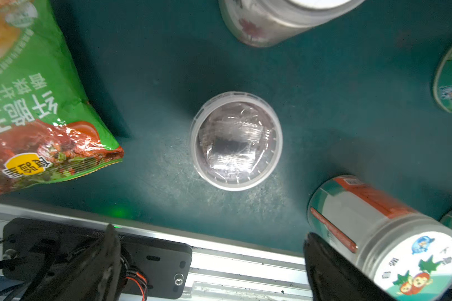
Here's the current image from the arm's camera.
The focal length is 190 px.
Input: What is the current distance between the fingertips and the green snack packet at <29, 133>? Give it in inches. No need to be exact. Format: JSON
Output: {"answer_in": 6}
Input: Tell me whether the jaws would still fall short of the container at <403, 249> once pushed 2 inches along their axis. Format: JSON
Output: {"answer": false}
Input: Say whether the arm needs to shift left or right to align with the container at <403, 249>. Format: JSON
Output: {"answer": "right"}
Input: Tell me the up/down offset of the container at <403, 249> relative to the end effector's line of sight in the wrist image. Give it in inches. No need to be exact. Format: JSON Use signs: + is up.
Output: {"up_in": -2}
